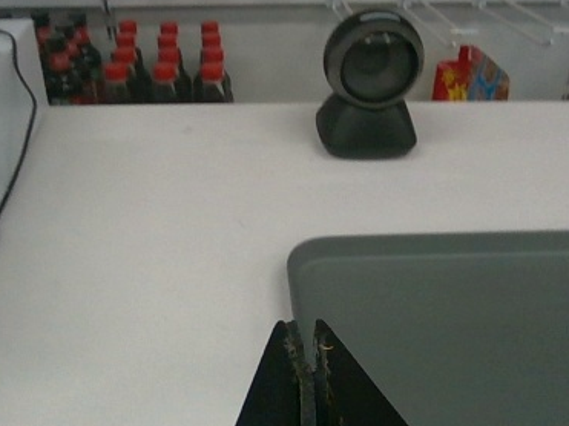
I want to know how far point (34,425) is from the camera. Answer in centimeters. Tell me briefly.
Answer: From where the picture was taken, point (34,425) is about 34.8 cm away.
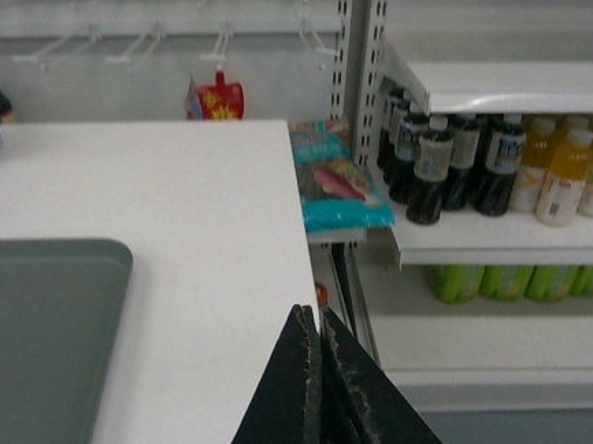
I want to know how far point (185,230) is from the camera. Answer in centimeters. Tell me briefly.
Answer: From where the picture was taken, point (185,230) is about 49.6 cm away.
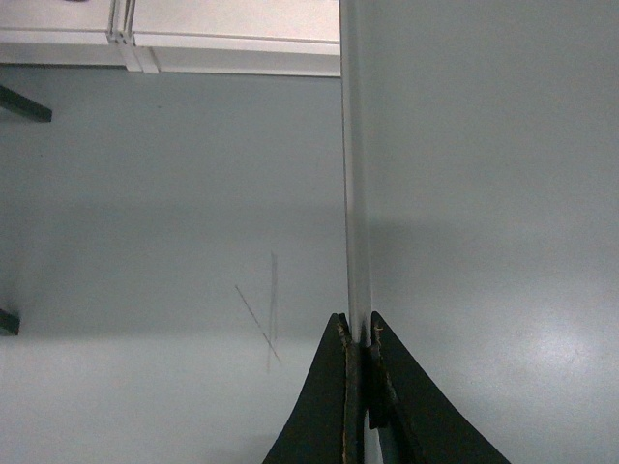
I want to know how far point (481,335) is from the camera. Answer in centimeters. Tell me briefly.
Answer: From where the picture was taken, point (481,335) is about 10.8 cm away.
